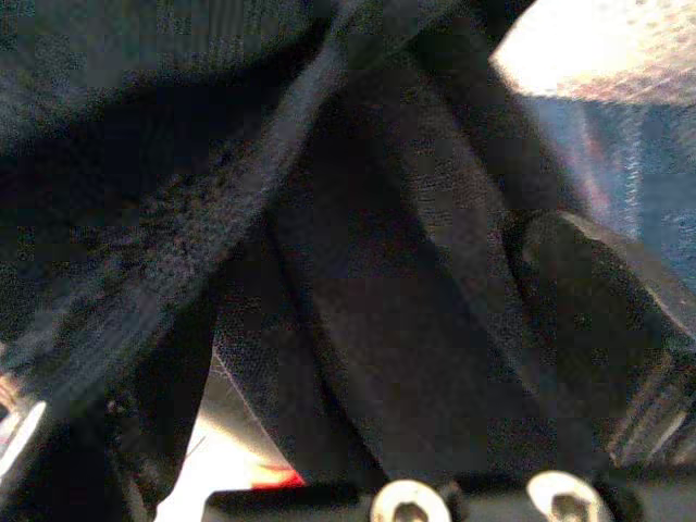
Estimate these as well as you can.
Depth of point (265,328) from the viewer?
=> It's 10.6 cm away.
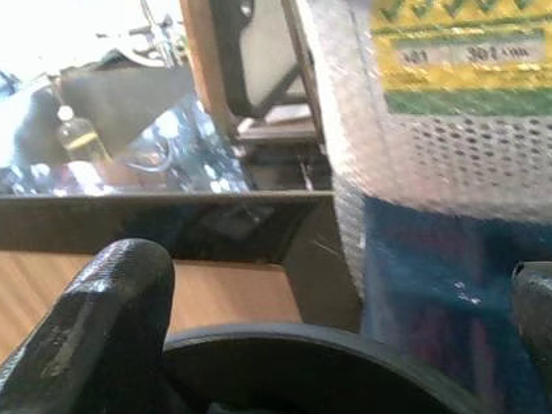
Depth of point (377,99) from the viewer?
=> It's 26.2 cm away.
